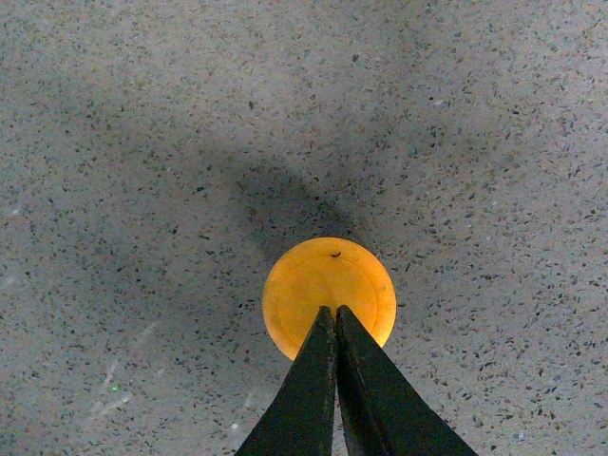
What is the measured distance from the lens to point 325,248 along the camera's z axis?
110 mm

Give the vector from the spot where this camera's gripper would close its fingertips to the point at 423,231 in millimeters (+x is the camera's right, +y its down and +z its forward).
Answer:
(48, -23, 78)

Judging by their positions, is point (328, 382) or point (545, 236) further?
point (545, 236)

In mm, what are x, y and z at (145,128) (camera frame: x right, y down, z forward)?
(-85, -56, 203)

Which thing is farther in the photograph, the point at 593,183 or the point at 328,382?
the point at 593,183

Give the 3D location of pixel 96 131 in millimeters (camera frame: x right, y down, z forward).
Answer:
(-114, -55, 206)

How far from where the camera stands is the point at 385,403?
0.216 feet

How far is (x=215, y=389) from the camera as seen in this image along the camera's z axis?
18.4 centimetres

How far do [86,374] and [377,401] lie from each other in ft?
0.602

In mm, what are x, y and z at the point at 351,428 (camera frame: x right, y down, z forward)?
(10, 43, 82)

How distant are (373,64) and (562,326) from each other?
15.1cm

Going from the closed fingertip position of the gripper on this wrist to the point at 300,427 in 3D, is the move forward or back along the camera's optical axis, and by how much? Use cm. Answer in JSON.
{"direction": "back", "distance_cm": 4.0}

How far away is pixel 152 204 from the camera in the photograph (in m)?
0.198

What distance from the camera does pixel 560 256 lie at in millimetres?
169

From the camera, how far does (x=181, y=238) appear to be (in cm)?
19.4

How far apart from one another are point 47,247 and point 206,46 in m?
0.139

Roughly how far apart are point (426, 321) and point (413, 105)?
0.340ft

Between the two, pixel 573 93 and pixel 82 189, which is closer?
pixel 573 93

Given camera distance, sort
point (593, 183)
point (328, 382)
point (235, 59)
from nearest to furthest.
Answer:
point (328, 382)
point (593, 183)
point (235, 59)

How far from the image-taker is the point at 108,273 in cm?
19.7

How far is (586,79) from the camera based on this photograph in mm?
175

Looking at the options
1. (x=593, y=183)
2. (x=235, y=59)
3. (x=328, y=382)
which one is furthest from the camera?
(x=235, y=59)

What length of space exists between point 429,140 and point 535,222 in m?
0.061

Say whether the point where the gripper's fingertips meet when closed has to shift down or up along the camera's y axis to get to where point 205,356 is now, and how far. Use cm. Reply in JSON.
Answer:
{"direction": "down", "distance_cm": 3.9}

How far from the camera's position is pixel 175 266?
0.193 metres

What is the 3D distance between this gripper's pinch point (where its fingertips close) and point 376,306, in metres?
0.014

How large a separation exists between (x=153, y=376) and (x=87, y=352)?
0.125 feet
